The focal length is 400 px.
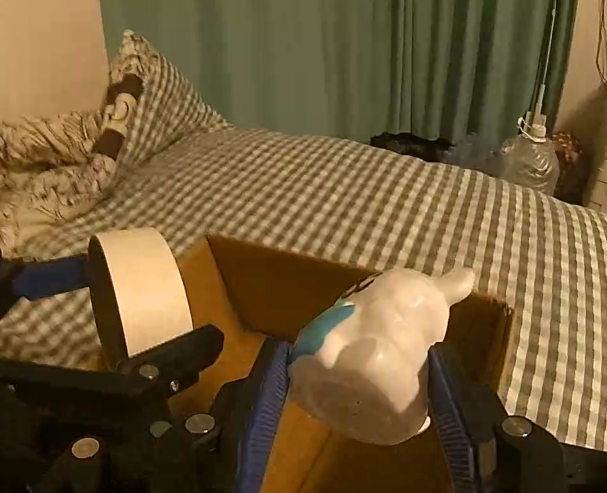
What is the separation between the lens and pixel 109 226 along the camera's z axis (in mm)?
468

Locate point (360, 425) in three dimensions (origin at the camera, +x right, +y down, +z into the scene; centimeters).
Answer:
(1.7, 5.6, 11.5)

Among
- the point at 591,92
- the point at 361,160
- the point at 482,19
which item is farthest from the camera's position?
the point at 482,19

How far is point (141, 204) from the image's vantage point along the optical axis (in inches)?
19.91

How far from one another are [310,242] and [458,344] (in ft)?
0.727

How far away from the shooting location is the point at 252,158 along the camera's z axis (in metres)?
0.584

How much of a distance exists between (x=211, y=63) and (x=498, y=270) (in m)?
0.942

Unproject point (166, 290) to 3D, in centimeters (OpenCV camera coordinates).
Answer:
(-5.6, 1.8, 15.3)

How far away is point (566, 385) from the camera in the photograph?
24.9cm

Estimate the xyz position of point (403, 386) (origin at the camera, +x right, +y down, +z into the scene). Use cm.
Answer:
(2.8, 4.0, 10.5)

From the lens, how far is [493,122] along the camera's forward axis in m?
1.839

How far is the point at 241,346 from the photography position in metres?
0.331

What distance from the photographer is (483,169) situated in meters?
1.486

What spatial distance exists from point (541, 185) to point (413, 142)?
0.925 m

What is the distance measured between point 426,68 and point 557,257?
1852 mm

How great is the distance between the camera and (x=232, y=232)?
44.7cm

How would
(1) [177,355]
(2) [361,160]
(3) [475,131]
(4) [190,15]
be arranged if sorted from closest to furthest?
(1) [177,355] < (2) [361,160] < (4) [190,15] < (3) [475,131]

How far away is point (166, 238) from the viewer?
17.89 inches

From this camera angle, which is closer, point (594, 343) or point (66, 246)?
point (594, 343)

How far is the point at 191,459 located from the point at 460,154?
176.0 cm

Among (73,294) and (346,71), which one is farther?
(346,71)

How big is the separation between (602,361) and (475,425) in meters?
0.290

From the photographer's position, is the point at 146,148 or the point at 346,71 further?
the point at 346,71
